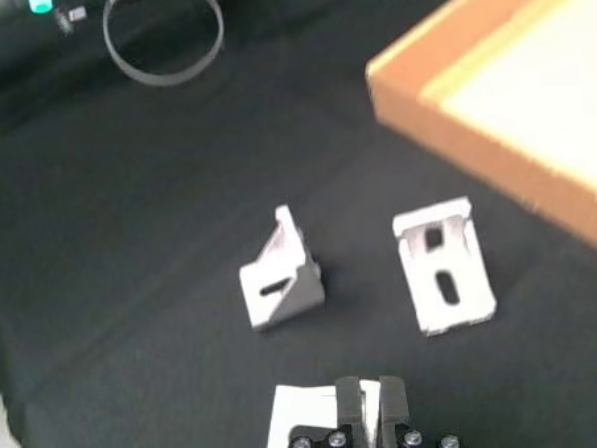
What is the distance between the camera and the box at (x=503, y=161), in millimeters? ~258mm
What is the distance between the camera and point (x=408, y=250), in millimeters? ~245mm
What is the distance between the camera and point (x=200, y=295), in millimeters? ~296mm
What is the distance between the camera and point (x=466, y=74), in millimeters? ~337mm
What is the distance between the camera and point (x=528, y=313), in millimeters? ~236mm
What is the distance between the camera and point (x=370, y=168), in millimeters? ~315mm
